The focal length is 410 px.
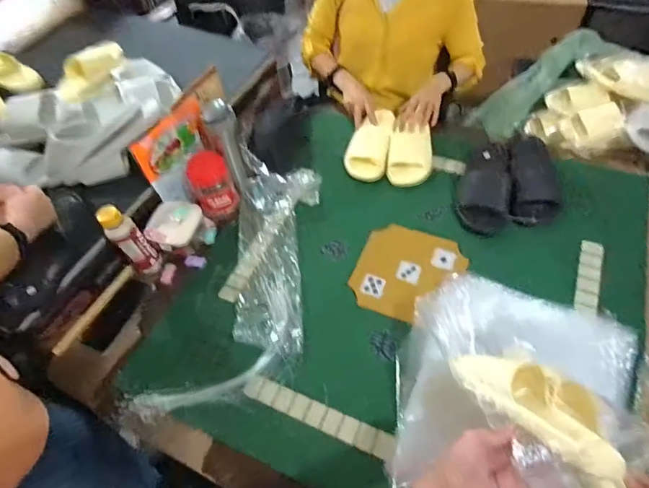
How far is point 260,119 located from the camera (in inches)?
42.00

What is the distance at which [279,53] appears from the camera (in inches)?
55.98

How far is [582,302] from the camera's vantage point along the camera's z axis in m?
0.764

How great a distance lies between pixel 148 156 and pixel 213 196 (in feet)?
0.500

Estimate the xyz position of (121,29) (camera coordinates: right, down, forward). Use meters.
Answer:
(-0.680, -0.718, 1.378)

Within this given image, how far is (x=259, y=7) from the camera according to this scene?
1409mm

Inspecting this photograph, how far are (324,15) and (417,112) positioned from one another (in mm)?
389

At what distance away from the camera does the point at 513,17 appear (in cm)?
158.0

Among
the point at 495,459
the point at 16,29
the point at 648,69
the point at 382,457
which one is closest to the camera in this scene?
the point at 495,459

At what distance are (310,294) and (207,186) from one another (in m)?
0.349

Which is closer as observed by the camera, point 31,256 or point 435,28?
point 31,256

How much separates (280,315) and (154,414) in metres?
0.268

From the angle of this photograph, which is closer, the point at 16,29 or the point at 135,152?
the point at 135,152

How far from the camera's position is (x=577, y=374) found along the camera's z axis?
67.8 cm

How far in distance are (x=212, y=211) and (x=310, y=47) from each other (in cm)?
56.9

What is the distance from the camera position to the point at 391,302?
801 mm

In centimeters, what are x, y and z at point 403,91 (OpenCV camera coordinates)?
(21.0, -40.6, 109.5)

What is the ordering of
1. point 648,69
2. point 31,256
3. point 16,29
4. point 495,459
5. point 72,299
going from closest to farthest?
point 495,459, point 31,256, point 72,299, point 648,69, point 16,29

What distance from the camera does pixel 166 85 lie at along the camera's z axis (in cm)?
93.7

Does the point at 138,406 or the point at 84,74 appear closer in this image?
the point at 138,406

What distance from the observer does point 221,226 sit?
3.065ft

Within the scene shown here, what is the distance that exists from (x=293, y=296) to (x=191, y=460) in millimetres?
327

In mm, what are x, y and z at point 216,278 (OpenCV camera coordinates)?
(-232, 74, 886)
